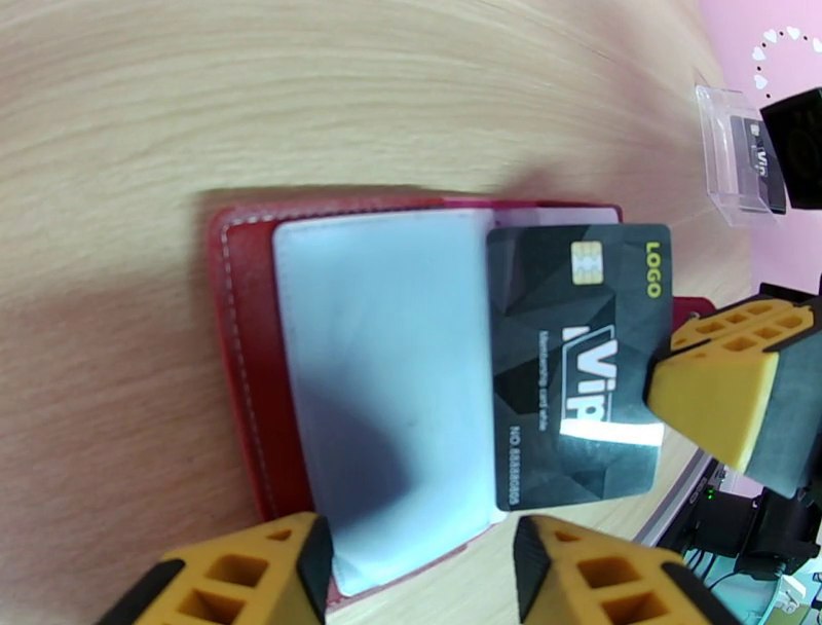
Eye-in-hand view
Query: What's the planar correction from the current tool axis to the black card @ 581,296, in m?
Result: Shift 0.043 m right and 0.039 m up.
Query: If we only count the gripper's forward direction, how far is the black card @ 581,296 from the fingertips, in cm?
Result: That'd be 4.3 cm.
